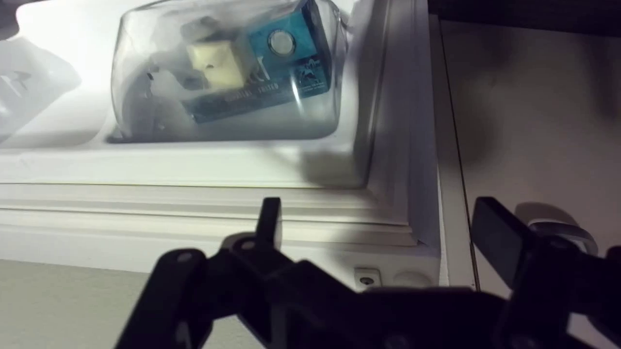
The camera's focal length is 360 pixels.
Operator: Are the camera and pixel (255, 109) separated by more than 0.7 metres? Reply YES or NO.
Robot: NO
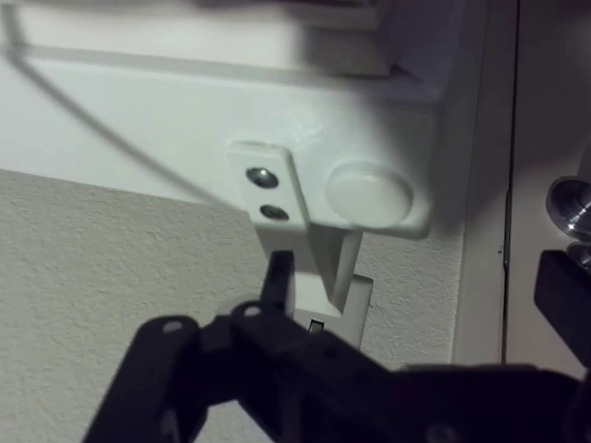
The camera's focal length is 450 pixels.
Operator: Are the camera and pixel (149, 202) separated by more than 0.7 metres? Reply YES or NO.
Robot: NO
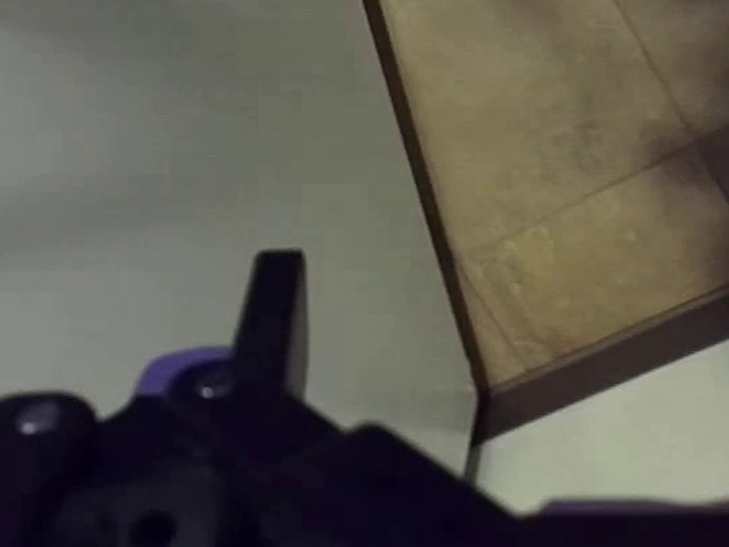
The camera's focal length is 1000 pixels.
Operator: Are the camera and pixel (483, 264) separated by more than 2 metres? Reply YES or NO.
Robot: NO
